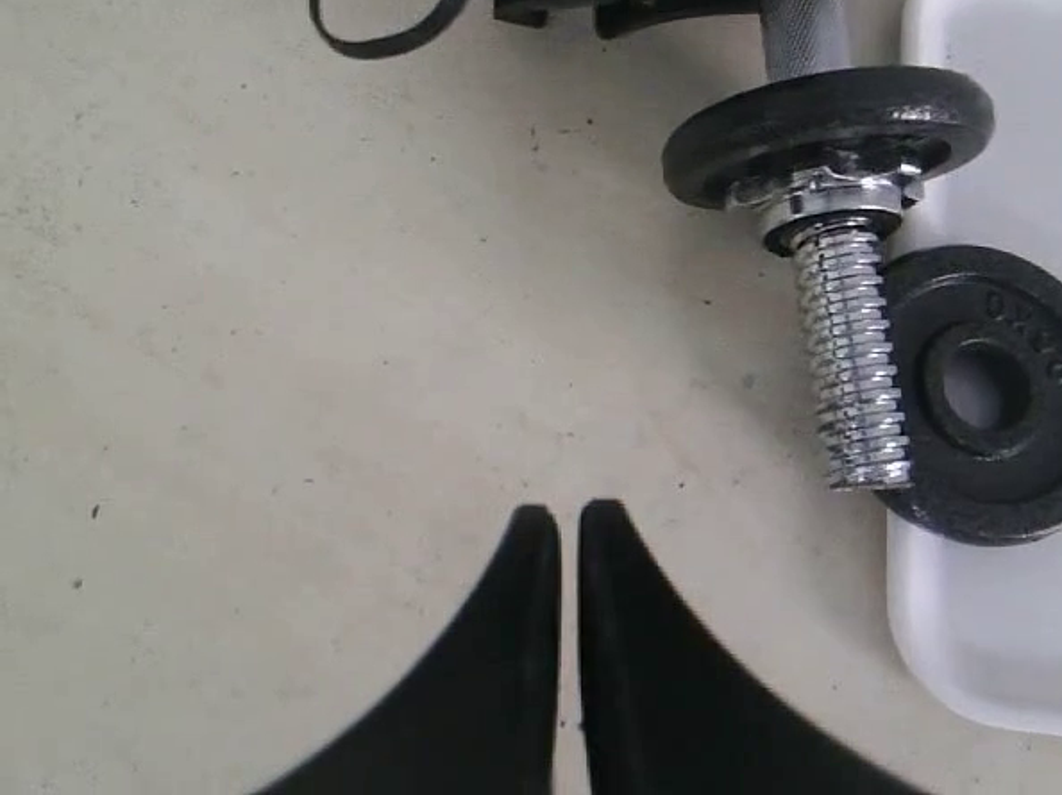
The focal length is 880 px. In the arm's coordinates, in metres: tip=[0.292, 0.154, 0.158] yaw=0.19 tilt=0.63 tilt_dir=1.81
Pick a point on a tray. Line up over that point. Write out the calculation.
Tray: at (1037, 644)
Going straight down, the gripper lands at: (575, 568)
Offset right in the image ~ 0.142 m
Offset up in the image ~ -0.019 m
Image right, in the arm's axes = (cos(yaw), sin(yaw)) = (cos(0.19), sin(0.19)) = (0.982, 0.189)
Image up, in the arm's axes = (-sin(yaw), cos(yaw)) = (-0.189, 0.982)
Move = offset right * image right + offset up * image up = 0.142 * (0.982, 0.189) + (-0.019) * (-0.189, 0.982) = (0.143, 0.008) m
Goal = tip + move = (0.292, 0.154) + (0.143, 0.008) = (0.435, 0.162) m
Length of the move = sqrt(0.143**2 + 0.008**2) = 0.143 m
Lined up before the move (within 0.02 m)? 0.143 >= 0.02, so no
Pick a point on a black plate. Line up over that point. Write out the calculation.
Black plate: at (1059, 447)
Going straight down, the gripper lands at: (575, 568)
Offset right in the image ~ 0.146 m
Offset up in the image ~ 0.038 m
Image right, in the arm's axes = (cos(yaw), sin(yaw)) = (cos(0.19), sin(0.19)) = (0.982, 0.189)
Image up, in the arm's axes = (-sin(yaw), cos(yaw)) = (-0.189, 0.982)
Move = offset right * image right + offset up * image up = 0.146 * (0.982, 0.189) + 0.038 * (-0.189, 0.982) = (0.136, 0.065) m
Goal = tip + move = (0.292, 0.154) + (0.136, 0.065) = (0.428, 0.219) m
Length of the move = sqrt(0.136**2 + 0.065**2) = 0.151 m
Lined up before the move (within 0.02 m)? 0.151 >= 0.02, so no
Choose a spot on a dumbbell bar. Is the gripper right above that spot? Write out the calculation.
Dumbbell bar: at (857, 368)
Going straight down, the gripper lands at: (575, 568)
Offset right in the image ~ 0.073 m
Offset up in the image ~ 0.050 m
Image right, in the arm's axes = (cos(yaw), sin(yaw)) = (cos(0.19), sin(0.19)) = (0.982, 0.189)
Image up, in the arm's axes = (-sin(yaw), cos(yaw)) = (-0.189, 0.982)
Move = offset right * image right + offset up * image up = 0.073 * (0.982, 0.189) + 0.050 * (-0.189, 0.982) = (0.062, 0.063) m
Goal = tip + move = (0.292, 0.154) + (0.062, 0.063) = (0.354, 0.217) m
Length of the move = sqrt(0.062**2 + 0.063**2) = 0.088 m
Lined up (within 0.02 m)? 0.088 >= 0.02, so no
